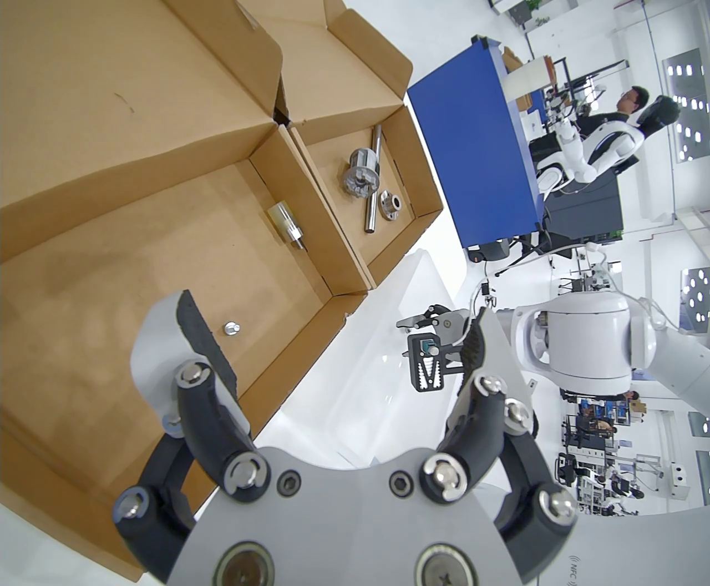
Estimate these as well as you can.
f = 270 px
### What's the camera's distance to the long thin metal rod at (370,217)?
44.8 cm

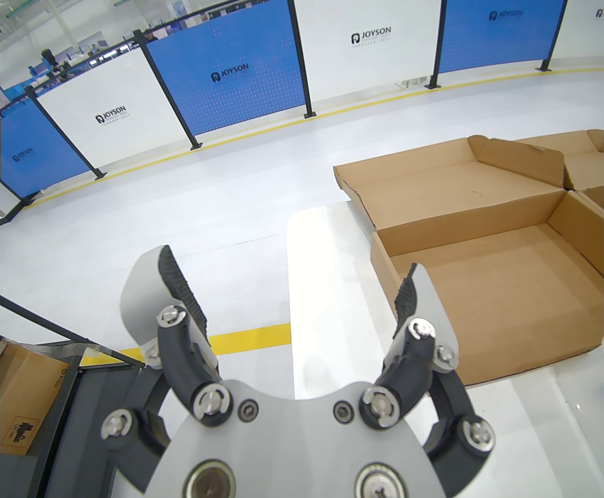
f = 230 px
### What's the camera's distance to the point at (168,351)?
7.7 cm

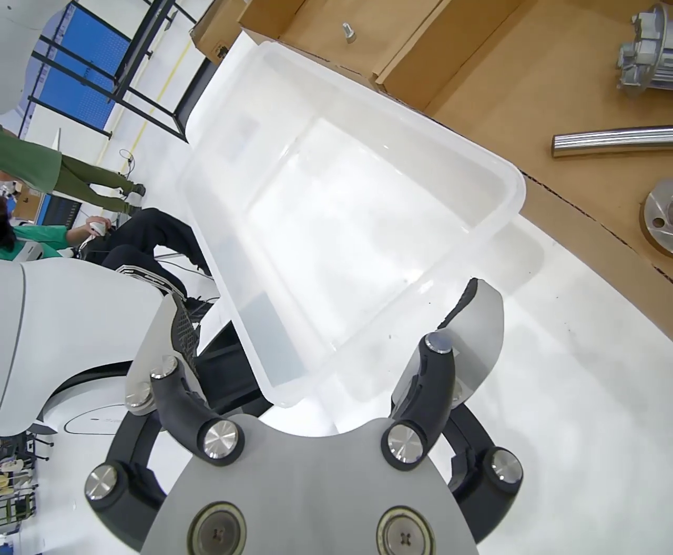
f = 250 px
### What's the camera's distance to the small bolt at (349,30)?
30.1 cm

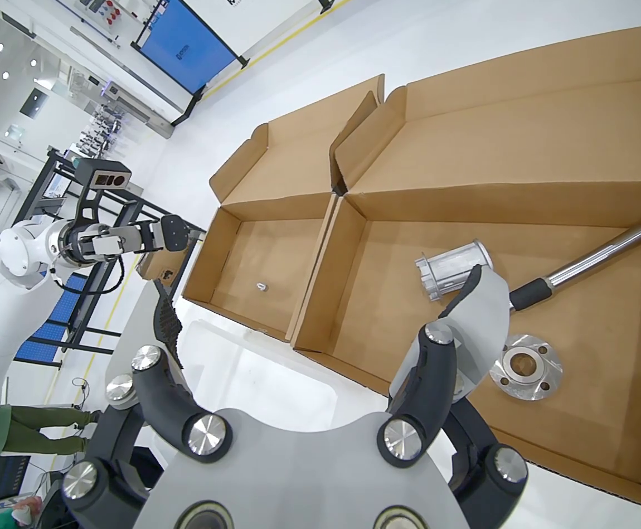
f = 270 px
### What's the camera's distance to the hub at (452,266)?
26.2 cm

